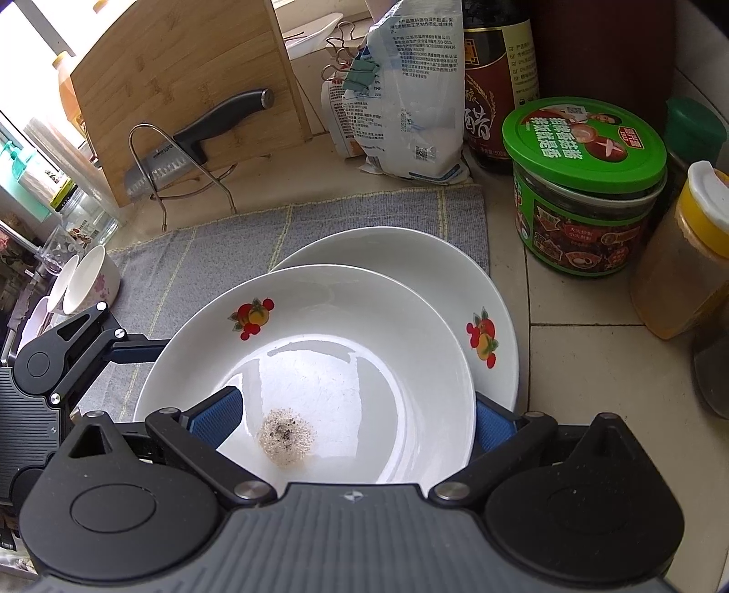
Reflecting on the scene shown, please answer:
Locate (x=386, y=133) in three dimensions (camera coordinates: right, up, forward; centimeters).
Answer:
(2.6, 14.0, 23.8)

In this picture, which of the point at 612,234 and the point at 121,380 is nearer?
the point at 612,234

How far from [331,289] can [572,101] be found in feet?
0.653

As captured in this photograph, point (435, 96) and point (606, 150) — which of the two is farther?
point (435, 96)

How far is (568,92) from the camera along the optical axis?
0.160 m

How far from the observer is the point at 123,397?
28.8cm

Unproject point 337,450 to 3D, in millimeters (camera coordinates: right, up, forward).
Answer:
(-7, -65, 152)

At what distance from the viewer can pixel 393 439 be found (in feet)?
0.474

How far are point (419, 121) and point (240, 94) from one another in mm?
154

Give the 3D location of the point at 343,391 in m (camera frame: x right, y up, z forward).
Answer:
(-0.005, -0.039, 0.166)

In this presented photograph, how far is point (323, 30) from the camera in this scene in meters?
0.252

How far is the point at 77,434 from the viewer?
0.064 m

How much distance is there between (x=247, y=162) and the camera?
40.8 centimetres

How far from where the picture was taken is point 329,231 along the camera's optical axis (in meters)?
0.279

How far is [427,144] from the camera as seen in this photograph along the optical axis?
223 millimetres

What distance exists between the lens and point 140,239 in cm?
44.0

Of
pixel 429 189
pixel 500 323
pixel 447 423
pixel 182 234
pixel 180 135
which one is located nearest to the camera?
pixel 447 423

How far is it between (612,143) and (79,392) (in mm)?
330

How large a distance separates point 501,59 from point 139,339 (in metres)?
0.283

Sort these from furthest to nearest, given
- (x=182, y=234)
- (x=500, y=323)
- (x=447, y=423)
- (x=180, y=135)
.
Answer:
1. (x=182, y=234)
2. (x=180, y=135)
3. (x=500, y=323)
4. (x=447, y=423)

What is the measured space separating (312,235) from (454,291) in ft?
0.520

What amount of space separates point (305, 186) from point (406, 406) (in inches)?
10.09
